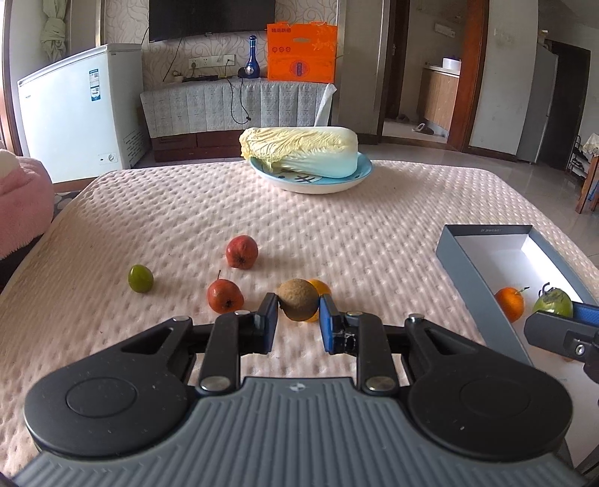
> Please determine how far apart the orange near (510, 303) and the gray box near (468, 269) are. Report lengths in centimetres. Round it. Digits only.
6
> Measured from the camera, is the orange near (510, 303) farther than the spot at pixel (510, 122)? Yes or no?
no
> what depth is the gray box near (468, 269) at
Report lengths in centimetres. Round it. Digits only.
24
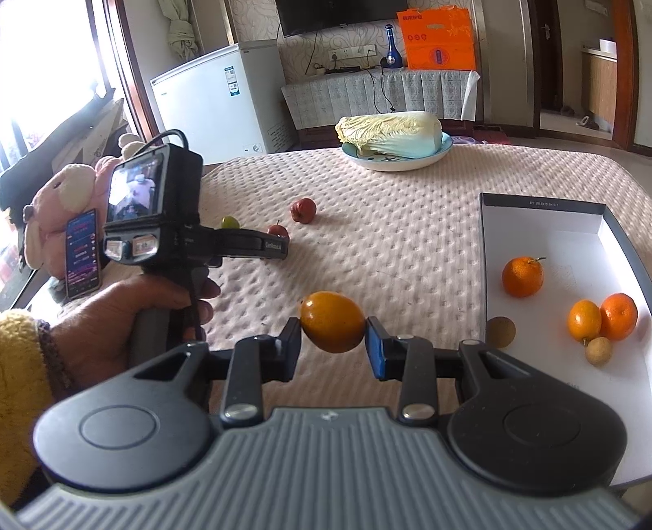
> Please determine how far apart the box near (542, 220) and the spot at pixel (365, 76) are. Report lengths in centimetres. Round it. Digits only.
162
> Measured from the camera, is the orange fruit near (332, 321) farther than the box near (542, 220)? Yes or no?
no
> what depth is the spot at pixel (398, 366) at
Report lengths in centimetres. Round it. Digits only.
9
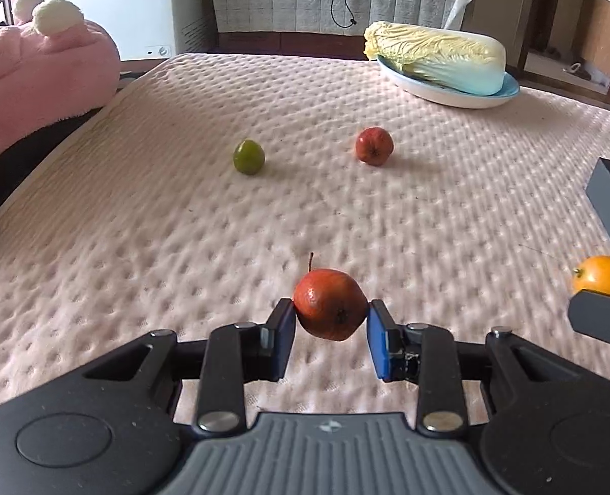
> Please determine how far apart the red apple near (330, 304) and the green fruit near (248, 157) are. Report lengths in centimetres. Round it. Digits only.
19
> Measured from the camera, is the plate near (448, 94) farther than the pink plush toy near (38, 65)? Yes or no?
yes
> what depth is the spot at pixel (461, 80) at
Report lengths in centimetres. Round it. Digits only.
42
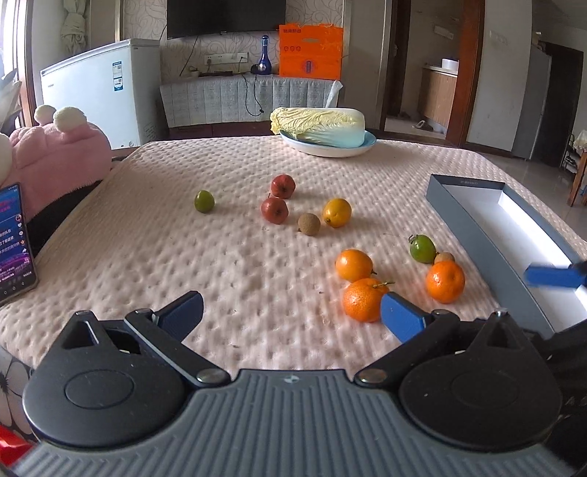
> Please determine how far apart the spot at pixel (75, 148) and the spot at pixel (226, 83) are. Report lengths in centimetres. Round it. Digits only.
152
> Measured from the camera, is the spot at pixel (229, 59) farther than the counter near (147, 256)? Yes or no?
yes
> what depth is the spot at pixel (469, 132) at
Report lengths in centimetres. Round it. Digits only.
228
